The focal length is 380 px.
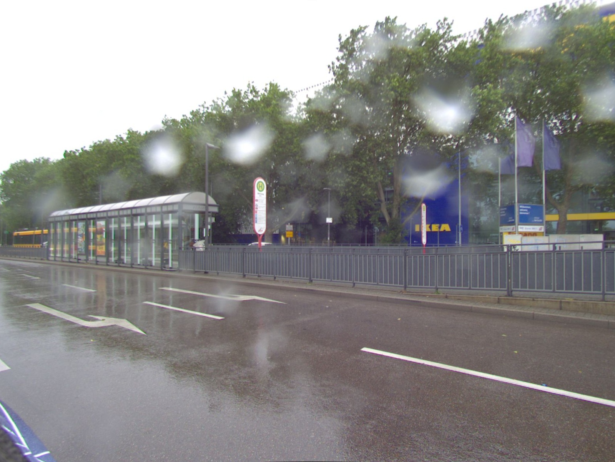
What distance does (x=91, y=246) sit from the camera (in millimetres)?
20932

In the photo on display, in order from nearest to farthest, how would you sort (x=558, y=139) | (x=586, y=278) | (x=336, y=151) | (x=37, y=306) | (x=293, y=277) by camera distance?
1. (x=586, y=278)
2. (x=37, y=306)
3. (x=293, y=277)
4. (x=336, y=151)
5. (x=558, y=139)

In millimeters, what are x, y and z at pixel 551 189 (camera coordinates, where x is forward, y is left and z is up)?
(35271, -22771, 3716)

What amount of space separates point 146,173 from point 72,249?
107ft

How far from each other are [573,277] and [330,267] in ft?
17.3

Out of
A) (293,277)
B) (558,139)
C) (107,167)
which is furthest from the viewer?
(107,167)

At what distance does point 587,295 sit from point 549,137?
29.1 meters

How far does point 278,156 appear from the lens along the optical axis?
42312mm

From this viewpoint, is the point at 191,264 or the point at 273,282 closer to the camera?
the point at 273,282

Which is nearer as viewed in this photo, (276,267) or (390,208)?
(276,267)

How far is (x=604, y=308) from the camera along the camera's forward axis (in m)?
6.08

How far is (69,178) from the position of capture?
6053cm

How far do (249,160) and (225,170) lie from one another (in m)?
5.42

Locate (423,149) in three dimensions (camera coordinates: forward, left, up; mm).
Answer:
(27836, -8455, 5798)

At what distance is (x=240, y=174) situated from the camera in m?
42.0

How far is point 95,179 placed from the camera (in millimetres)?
60999

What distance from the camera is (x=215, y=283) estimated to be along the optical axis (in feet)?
39.5

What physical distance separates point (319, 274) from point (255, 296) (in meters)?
2.67

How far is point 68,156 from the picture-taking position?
6011 centimetres

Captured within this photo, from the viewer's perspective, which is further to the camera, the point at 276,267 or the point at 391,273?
the point at 276,267

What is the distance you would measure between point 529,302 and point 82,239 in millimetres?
22193

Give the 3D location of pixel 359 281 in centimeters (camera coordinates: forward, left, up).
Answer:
(935, -127, -119)

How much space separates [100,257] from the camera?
786 inches
